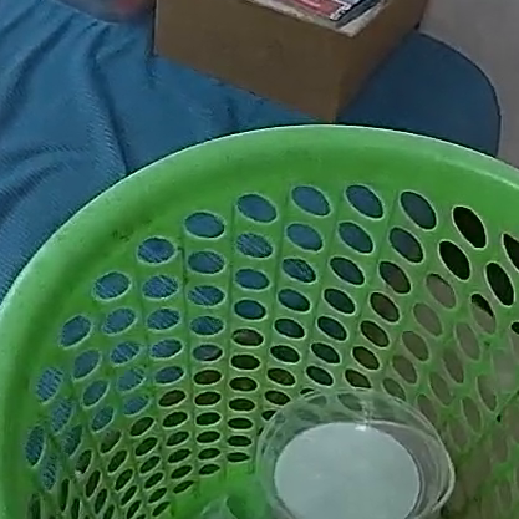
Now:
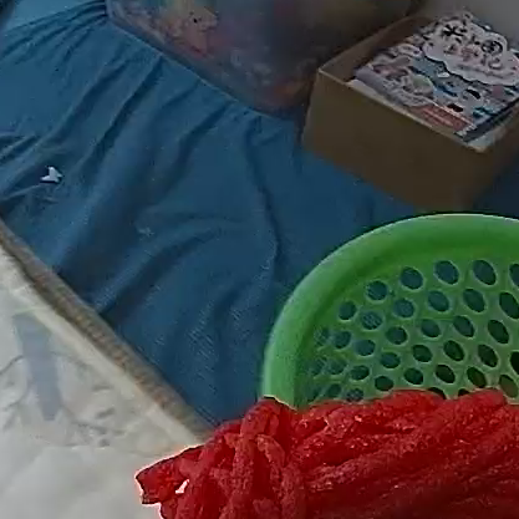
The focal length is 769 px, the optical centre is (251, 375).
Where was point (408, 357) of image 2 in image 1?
[233, 318]
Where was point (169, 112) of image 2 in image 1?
[7, 38]
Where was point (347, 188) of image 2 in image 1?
[208, 94]
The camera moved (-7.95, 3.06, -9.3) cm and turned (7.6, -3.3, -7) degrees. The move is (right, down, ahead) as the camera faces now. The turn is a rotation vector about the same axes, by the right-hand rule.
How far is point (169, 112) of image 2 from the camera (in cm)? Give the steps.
Match in image 1: (7, 38)
Lens distortion: too large to triangulate
Estimated depth ≈ 88.4 cm
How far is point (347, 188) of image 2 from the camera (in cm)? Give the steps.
Match in image 1: (208, 94)
Lens distortion: too large to triangulate
Estimated depth ≈ 82.9 cm
